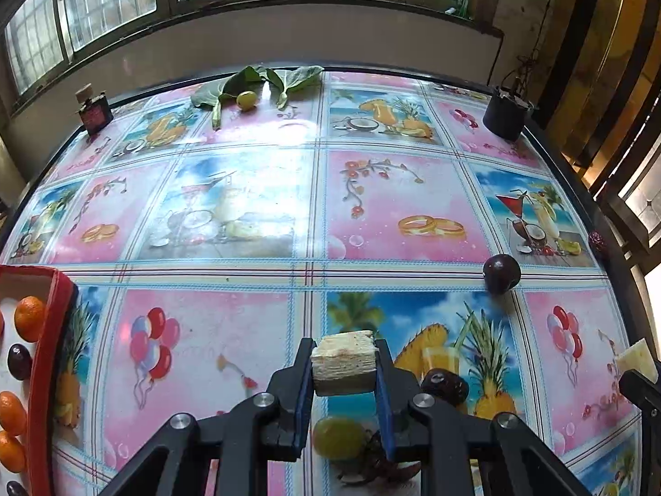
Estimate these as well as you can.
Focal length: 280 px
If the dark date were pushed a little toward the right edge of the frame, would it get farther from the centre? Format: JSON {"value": "yes"}
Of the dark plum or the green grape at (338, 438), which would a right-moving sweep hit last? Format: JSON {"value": "the dark plum"}
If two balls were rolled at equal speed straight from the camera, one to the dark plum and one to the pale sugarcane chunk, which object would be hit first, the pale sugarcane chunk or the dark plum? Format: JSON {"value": "the pale sugarcane chunk"}
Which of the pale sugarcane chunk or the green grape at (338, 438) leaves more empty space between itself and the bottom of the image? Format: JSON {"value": "the pale sugarcane chunk"}
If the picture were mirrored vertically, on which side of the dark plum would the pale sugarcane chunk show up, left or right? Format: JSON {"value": "left"}
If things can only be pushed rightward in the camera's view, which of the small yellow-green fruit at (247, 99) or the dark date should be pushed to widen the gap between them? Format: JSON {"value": "the dark date"}
